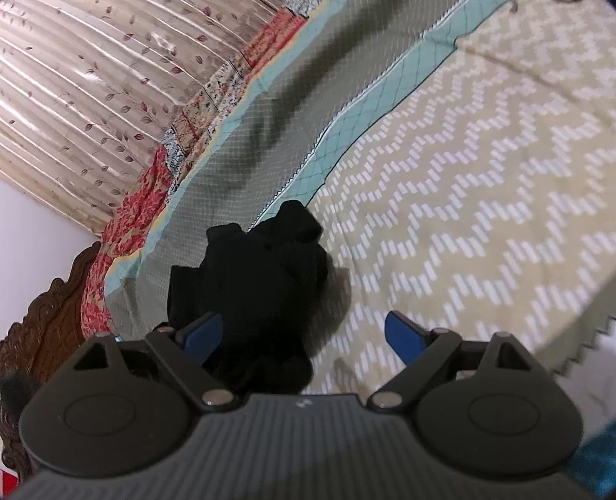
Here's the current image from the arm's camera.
The distance from the camera to point (268,202) is 44.9cm.
Point (129,127) has a depth from the camera of 107.6cm.
The camera sees point (395,255) at a depth of 19.7cm.
The camera is separated from point (400,137) by 24.6cm.
The z-distance from the camera to point (444,136) is 20.1cm.
Comparing point (261,103) with point (436,323), the nearer to the camera is point (436,323).
